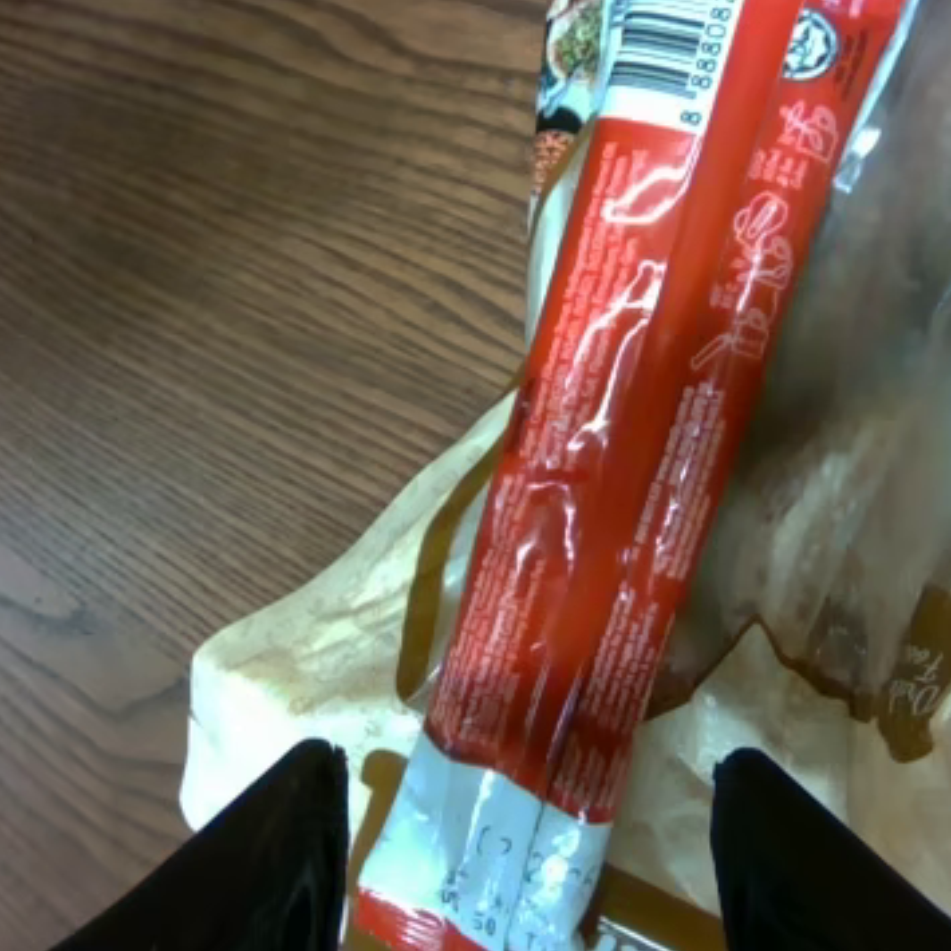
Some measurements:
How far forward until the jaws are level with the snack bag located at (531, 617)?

Approx. 20 mm.

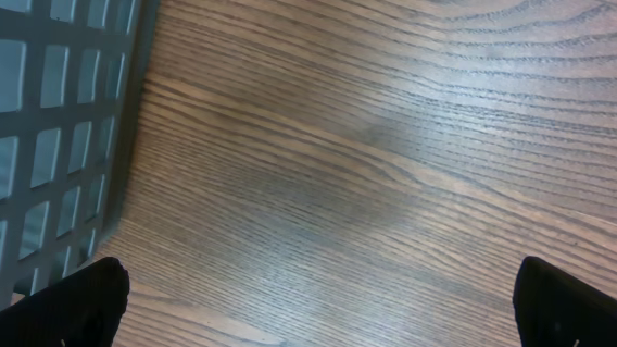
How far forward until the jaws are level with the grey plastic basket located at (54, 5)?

Approx. 85 mm.

